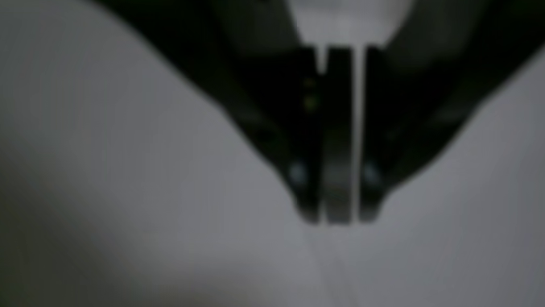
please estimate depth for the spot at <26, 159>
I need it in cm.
14.4 cm.
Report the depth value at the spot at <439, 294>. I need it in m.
Looks like 0.172 m.
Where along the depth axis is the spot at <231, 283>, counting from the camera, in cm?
Somewhere near 15.2 cm.
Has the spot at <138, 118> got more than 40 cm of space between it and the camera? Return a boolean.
false
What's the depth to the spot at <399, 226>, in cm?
It's 17.1 cm away.
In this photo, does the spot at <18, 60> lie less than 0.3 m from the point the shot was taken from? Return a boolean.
true
